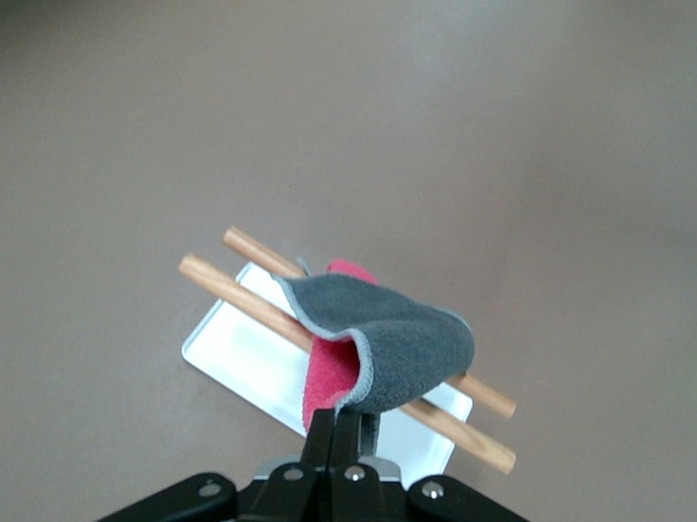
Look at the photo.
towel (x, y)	(x=392, y=339)
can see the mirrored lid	NO
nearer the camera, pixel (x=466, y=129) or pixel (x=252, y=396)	pixel (x=252, y=396)
